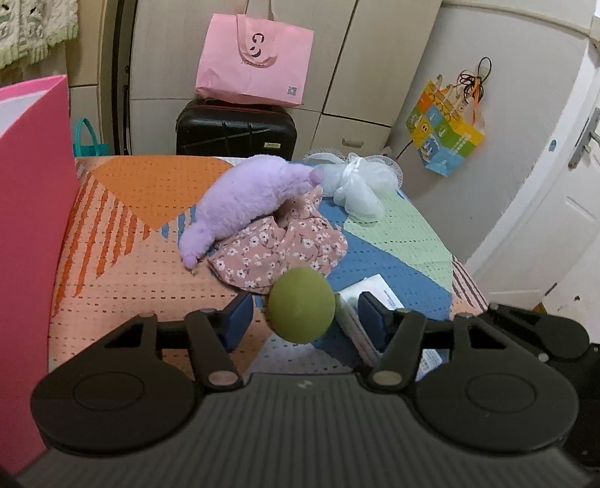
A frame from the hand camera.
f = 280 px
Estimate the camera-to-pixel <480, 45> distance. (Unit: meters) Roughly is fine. 0.62 m.
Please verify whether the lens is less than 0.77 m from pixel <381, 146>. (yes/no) No.
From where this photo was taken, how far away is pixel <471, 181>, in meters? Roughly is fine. 0.72 m.
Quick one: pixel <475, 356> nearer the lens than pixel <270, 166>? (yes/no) Yes.
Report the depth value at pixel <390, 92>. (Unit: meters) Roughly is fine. 0.97 m.
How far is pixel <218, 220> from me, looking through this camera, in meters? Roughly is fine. 0.17 m.
